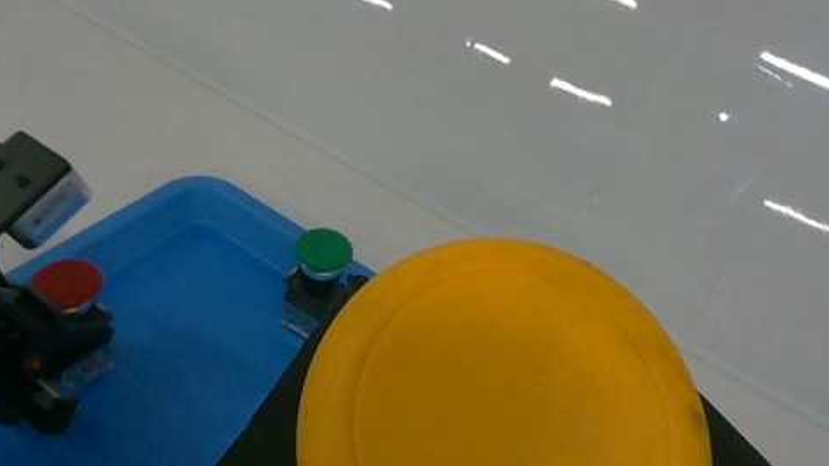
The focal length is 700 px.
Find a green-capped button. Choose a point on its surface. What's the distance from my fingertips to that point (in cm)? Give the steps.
Where the fingertips would meet: pixel (465, 305), depth ≈ 10.1 cm
Green-capped button: pixel (326, 250), depth ≈ 44.7 cm
Forward = object depth − fingertip depth = 44.7 − 10.1 = 34.6 cm
Right of the fingertips ≈ -5.9 cm
Down from the fingertips ≈ 4.3 cm
Distance = √(forward² + right² + down²) = √(34.6² + (-5.9)² + 4.3²) = 35.4 cm
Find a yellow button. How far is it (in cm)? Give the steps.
Location: (499, 401)
Edges: (303, 395), (696, 395)
Size in pixels = 696 − 303 = 393 px
True size ≈ 4.0 cm
Depth = focal length × true size / size in pixels = 700 × 4.0 / 393 = 7.1 cm
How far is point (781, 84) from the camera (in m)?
0.53
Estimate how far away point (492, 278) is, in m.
0.07
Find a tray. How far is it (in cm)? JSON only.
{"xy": [194, 258], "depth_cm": 51.8}
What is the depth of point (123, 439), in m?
0.39
